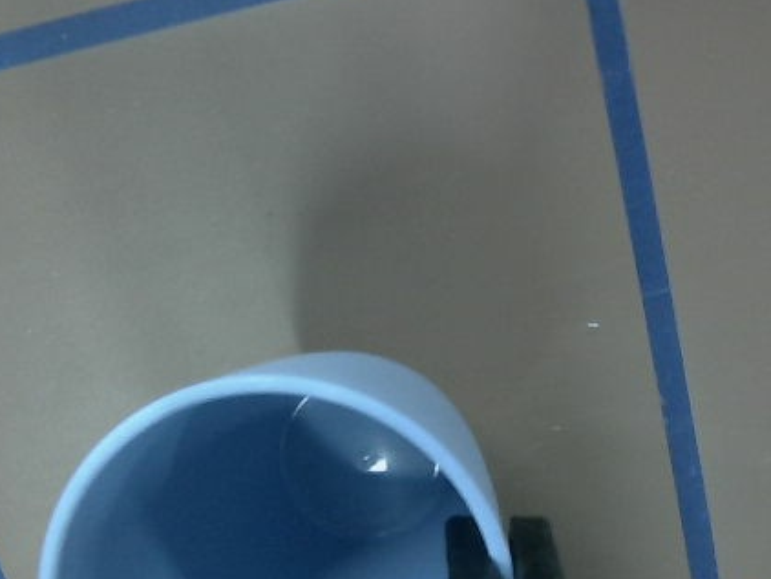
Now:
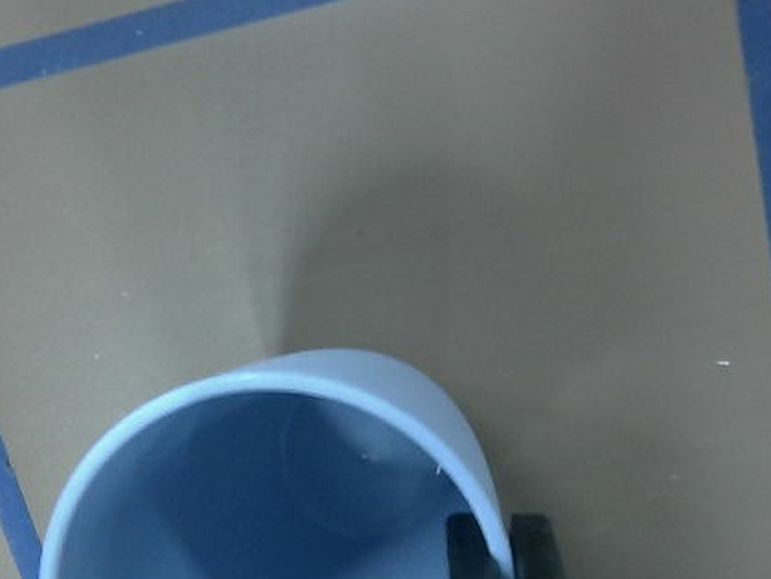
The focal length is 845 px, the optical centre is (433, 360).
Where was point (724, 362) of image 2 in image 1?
[594, 324]
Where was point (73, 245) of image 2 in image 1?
[6, 231]
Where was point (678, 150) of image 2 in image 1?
[547, 140]
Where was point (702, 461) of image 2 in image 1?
[578, 412]
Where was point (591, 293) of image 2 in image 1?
[476, 265]
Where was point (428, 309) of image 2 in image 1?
[333, 283]
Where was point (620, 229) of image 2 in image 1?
[499, 209]
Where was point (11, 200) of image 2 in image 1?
out of view
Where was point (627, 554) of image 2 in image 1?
[517, 498]
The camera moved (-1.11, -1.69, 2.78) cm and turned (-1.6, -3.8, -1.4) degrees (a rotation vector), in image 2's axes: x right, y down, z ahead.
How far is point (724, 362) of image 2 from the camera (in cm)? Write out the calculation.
In image 1: (594, 324)
Lens distortion: small
Without the rotation = (594, 324) rotated by (1.6, 3.8, 1.4) degrees = (654, 304)
Shift in x = 654 - 724 = -70 px
Pixels from centre = 654 - 433 = 221 px
Depth = (focal length * move right - pixels from centre * move ahead) / shift = (845 * (-1.11) - 221 * 2.78) / (-70) = (-937.95 - 614.38) / (-70) = -1552.33 / (-70) = 22.2 cm
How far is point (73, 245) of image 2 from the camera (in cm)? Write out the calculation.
In image 1: (6, 231)
Lens distortion: small
Without the rotation = (6, 231) rotated by (1.6, 3.8, 1.4) degrees = (76, 202)
Shift in y = 202 - 245 = -43 px
Pixels from centre = 202 - 360 = -158 px
Depth = (focal length * move down - pixels from centre * move ahead) / shift = (845 * (-1.69) - (-158) * 2.78) / (-43) = (-1428.05 - (-439.24)) / (-43) = -988.81 / (-43) = 23.0 cm
